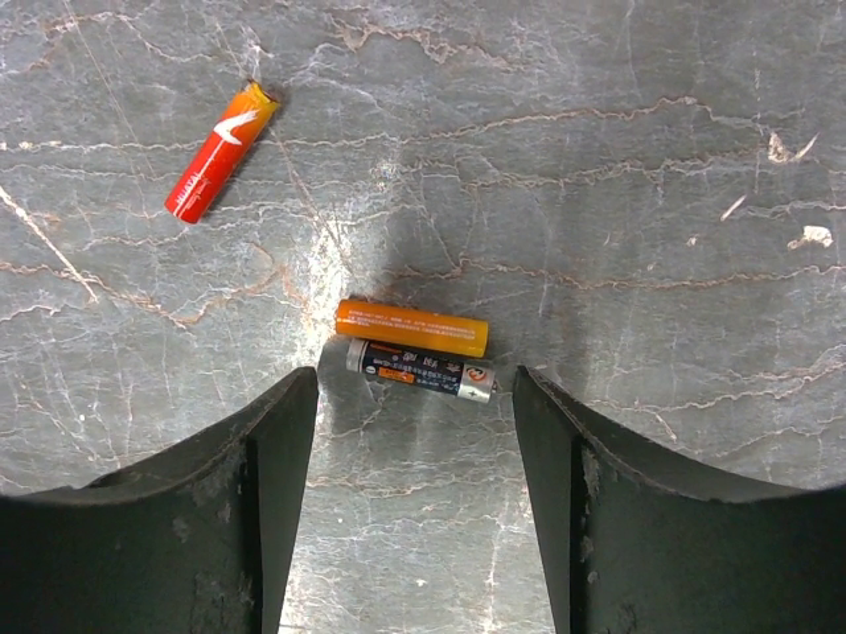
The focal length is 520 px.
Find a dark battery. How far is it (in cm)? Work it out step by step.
Location: (410, 366)
Opposite edges: (348, 350), (493, 386)
Size in the image = √((493 − 348)² + (386 − 350)²) = 149 px
True size ≈ 4.2 cm
Depth = focal length × true size ÷ size in the image = 520 × 4.2 ÷ 149 = 14.7 cm
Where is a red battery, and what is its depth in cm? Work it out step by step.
Location: (242, 122)
Opposite edges: (177, 217), (263, 91)
Size in the image = √((263 − 177)² + (217 − 91)²) = 153 px
True size ≈ 4.2 cm
Depth = focal length × true size ÷ size in the image = 520 × 4.2 ÷ 153 = 14.3 cm
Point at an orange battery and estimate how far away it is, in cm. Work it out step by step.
Location: (403, 326)
Opposite edges: (336, 315), (486, 340)
Size in the image = √((486 − 336)² + (340 − 315)²) = 152 px
True size ≈ 4.2 cm
Depth = focal length × true size ÷ size in the image = 520 × 4.2 ÷ 152 = 14.4 cm
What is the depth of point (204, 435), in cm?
9.8
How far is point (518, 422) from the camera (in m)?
0.148
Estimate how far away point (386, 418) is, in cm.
16.0
